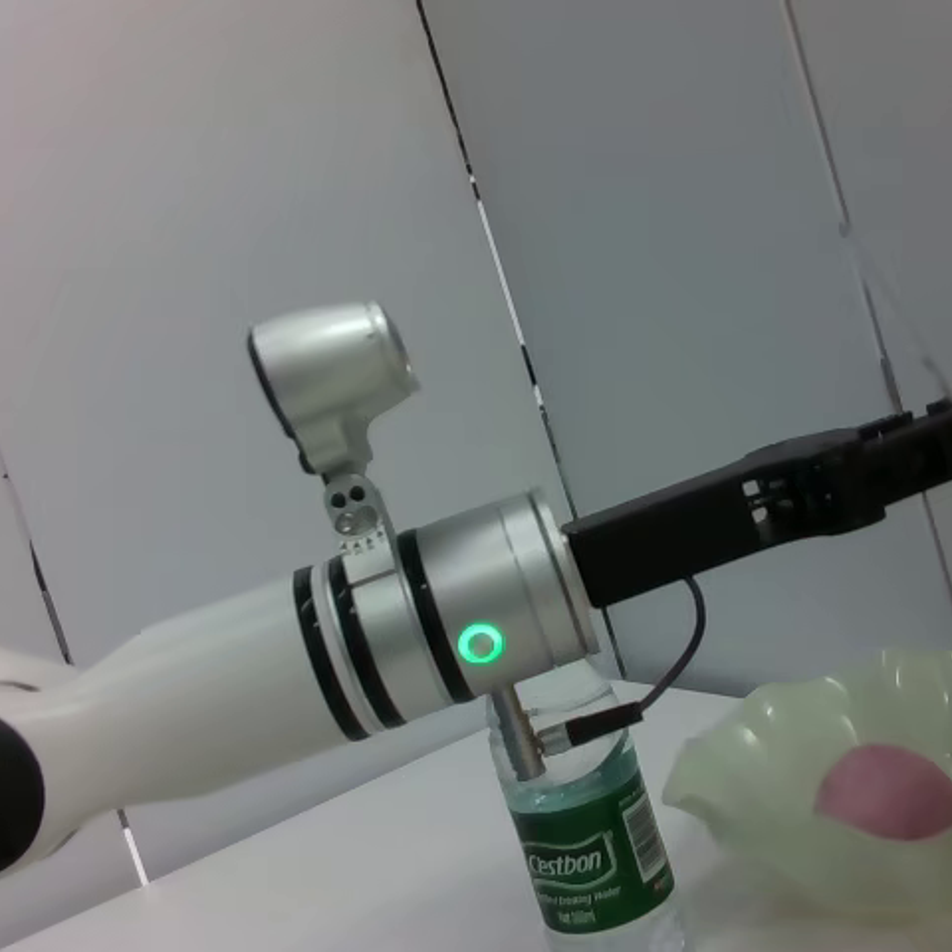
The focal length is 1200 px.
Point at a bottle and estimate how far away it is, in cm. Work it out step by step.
Position in the image: (603, 881)
Edges: (521, 839), (648, 801)
Span in pixels = √((648 − 521)² + (839 − 801)²) = 133 px
True span ≈ 5.5 cm
Depth = focal length × true span / span in pixels = 1200 × 5.5 / 133 = 49.6 cm
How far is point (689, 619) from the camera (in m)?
0.900
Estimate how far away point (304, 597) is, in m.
0.386
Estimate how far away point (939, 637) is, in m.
0.665
